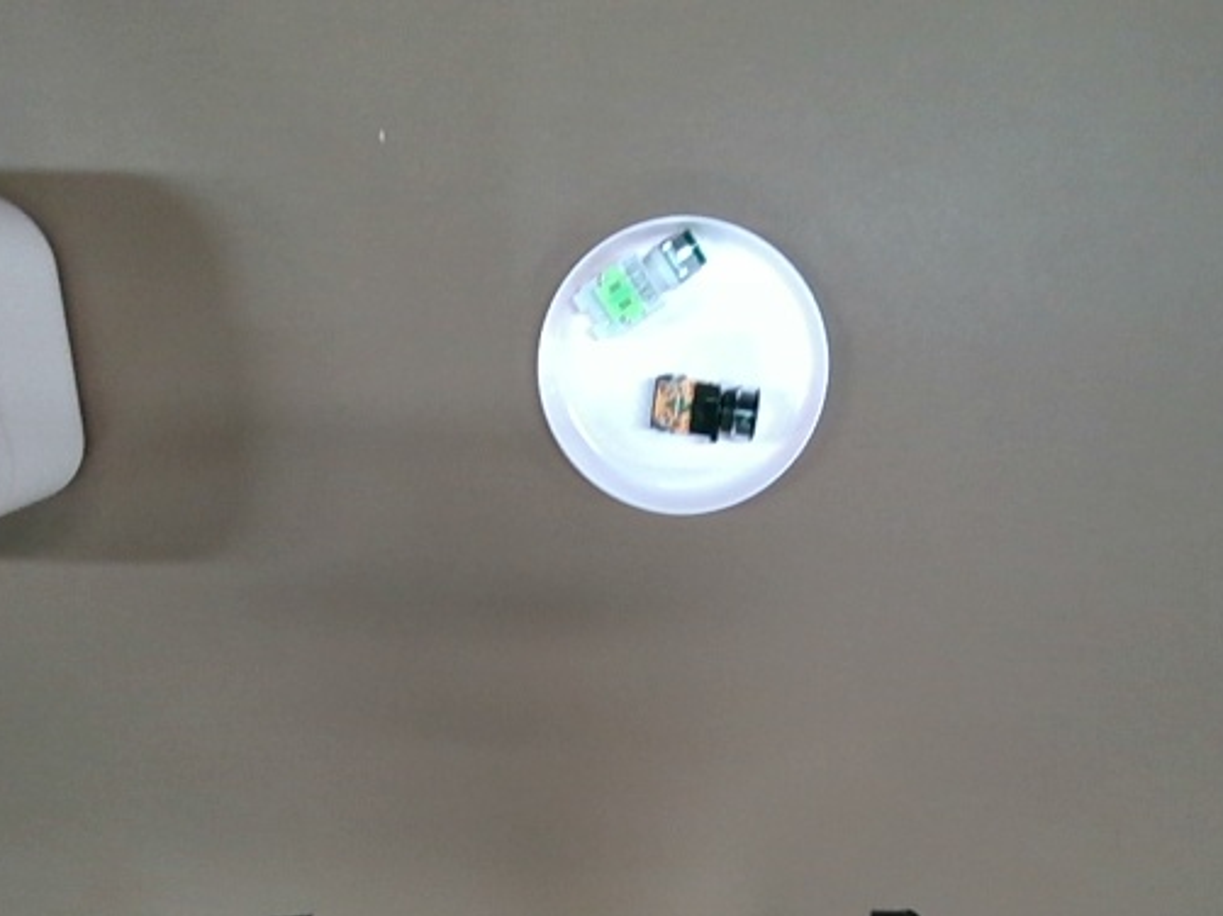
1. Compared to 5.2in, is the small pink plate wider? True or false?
true
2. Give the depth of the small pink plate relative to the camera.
24.7in
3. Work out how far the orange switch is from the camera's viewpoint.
23.6in
